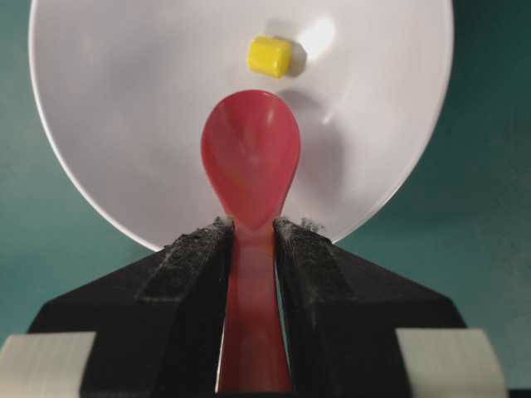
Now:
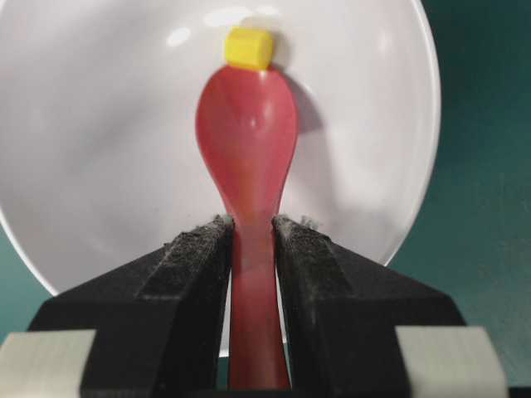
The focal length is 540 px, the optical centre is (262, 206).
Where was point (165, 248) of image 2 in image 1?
on the gripper
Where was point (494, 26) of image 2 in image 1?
out of view
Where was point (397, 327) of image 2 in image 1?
on the gripper
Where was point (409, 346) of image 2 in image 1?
on the gripper
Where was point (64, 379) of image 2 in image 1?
on the gripper
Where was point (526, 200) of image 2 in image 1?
out of view
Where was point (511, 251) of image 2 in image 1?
out of view
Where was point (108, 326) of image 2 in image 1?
on the gripper
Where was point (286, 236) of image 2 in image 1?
on the gripper
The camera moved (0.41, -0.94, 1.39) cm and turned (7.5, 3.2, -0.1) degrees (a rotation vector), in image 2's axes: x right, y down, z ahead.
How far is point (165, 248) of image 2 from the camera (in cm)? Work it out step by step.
Match in image 1: it moves with the camera, so can't triangulate
Depth ~ 11.9 cm
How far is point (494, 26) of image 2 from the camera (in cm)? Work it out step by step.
Match in image 1: out of view, so can't triangulate
Depth ~ 19.5 cm
